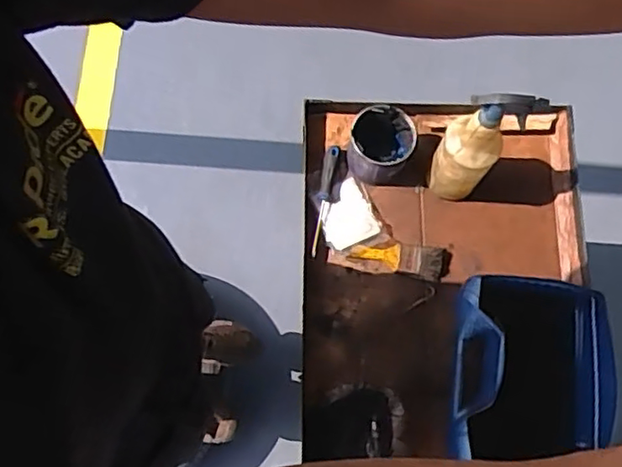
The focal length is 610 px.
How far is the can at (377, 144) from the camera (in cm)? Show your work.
Opposite edges: (381, 103), (380, 184)
Actual size parallel to the image plane ~ 13.0 cm
Size in pixels = sqrt((381 - 380)**2 + (184 - 103)**2) = 81 px
Distance from the camera = focal length * actual size / size in pixels = 610 * 13.0 / 81 = 97.9 cm
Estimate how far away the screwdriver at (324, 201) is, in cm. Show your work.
Opposite edges: (334, 145), (312, 257)
Actual size parallel to the image plane ~ 18.6 cm
Size in pixels = sqrt((334 - 312)**2 + (257 - 145)**2) = 114 px
Distance from the camera = focal length * actual size / size in pixels = 610 * 18.6 / 114 = 99.5 cm
